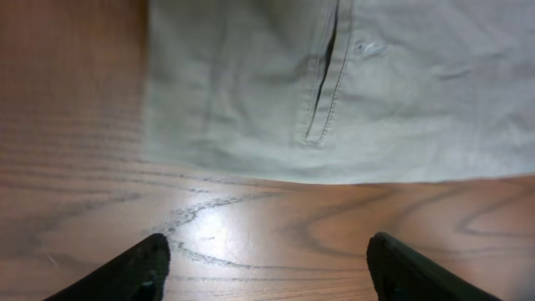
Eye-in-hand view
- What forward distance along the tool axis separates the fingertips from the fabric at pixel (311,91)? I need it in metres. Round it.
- 0.13 metres
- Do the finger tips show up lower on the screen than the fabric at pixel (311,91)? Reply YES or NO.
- YES
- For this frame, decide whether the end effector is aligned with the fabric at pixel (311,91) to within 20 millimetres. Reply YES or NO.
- NO
